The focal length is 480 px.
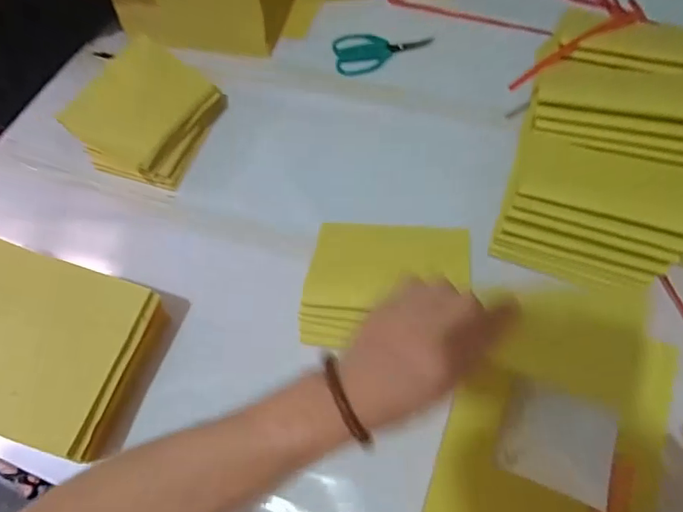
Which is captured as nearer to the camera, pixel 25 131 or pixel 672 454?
pixel 672 454

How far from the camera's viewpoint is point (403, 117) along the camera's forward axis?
0.68m

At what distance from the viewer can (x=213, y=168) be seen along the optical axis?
0.64 m

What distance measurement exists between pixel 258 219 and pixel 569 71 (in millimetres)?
431

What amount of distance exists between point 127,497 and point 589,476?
33.5cm

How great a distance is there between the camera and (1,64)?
72.6 centimetres

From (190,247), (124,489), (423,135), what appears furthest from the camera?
(423,135)

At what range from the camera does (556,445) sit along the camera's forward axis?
388 millimetres

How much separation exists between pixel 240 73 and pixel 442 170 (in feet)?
1.02

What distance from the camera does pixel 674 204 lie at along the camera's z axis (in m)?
0.47

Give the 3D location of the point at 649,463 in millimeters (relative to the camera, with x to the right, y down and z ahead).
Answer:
(245, 165, 379)

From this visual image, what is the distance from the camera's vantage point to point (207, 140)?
0.64 metres

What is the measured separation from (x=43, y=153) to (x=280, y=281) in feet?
1.24

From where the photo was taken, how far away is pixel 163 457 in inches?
10.63

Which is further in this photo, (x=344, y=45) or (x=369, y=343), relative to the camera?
(x=344, y=45)

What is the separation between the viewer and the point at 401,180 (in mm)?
680

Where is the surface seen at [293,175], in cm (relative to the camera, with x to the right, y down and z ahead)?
(-6.8, -11.4, 67.2)

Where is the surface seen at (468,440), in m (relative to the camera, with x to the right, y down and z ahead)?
(0.099, 0.144, 0.371)

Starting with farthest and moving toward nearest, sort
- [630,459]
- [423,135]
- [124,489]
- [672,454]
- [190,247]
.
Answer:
[423,135] > [190,247] > [672,454] > [630,459] > [124,489]

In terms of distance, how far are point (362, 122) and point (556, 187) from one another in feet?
0.93

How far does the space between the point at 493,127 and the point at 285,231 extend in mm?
317

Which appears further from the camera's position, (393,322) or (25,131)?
(25,131)

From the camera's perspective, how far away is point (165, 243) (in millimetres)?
604
